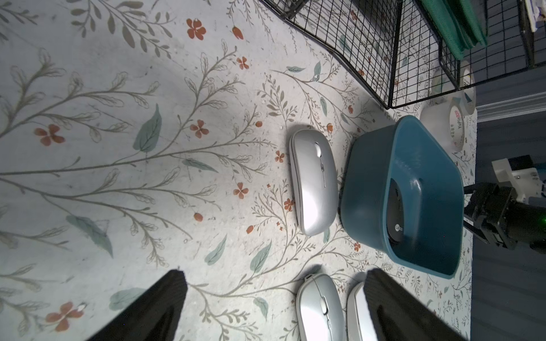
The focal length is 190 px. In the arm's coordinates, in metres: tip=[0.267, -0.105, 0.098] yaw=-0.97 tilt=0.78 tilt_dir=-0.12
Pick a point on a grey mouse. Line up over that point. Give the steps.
Grey mouse: pixel (311, 158)
Spot straight below the gripper: (218, 239)
Gap right in the image ≈ 0.088 m
Gap up in the image ≈ 0.070 m
Image right, in the arm's axes = (cos(yaw), sin(yaw)) = (cos(-0.97), sin(-0.97)) = (0.565, -0.825)
Image up, in the arm's axes = (-sin(yaw), cos(yaw)) = (0.825, 0.565)
Move = gap right × image right + gap up × image up = 0.088 × (0.565, -0.825) + 0.070 × (0.825, 0.565) = (0.107, -0.033) m
Target = tip + move = (0.267, -0.105) + (0.107, -0.033) = (0.374, -0.138) m
Distance to move = √(0.107² + (-0.033)²) = 0.112 m
Lined up to begin with (within 0.02 m)? 0.112 ≥ 0.02, so no
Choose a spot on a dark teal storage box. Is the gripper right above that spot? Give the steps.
Dark teal storage box: pixel (376, 157)
Spot straight below the gripper: (218, 239)
Gap right in the image ≈ 0.164 m
Gap up in the image ≈ 0.075 m
Image right, in the arm's axes = (cos(yaw), sin(yaw)) = (cos(-0.97), sin(-0.97)) = (0.565, -0.825)
Image up, in the arm's axes = (-sin(yaw), cos(yaw)) = (0.825, 0.565)
Move = gap right × image right + gap up × image up = 0.164 × (0.565, -0.825) + 0.075 × (0.825, 0.565) = (0.155, -0.093) m
Target = tip + move = (0.267, -0.105) + (0.155, -0.093) = (0.422, -0.198) m
Distance to move = √(0.155² + (-0.093)²) = 0.181 m
Lined up (within 0.02 m)? 0.181 ≥ 0.02, so no
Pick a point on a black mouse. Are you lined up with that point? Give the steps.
Black mouse: pixel (395, 206)
Spot straight below the gripper: (218, 239)
Gap right in the image ≈ 0.242 m
Gap up in the image ≈ 0.016 m
Image right, in the arm's axes = (cos(yaw), sin(yaw)) = (cos(-0.97), sin(-0.97)) = (0.565, -0.825)
Image up, in the arm's axes = (-sin(yaw), cos(yaw)) = (0.825, 0.565)
Move = gap right × image right + gap up × image up = 0.242 × (0.565, -0.825) + 0.016 × (0.825, 0.565) = (0.150, -0.191) m
Target = tip + move = (0.267, -0.105) + (0.150, -0.191) = (0.417, -0.296) m
Distance to move = √(0.150² + (-0.191)²) = 0.243 m
Lined up (within 0.02 m)? 0.243 ≥ 0.02, so no
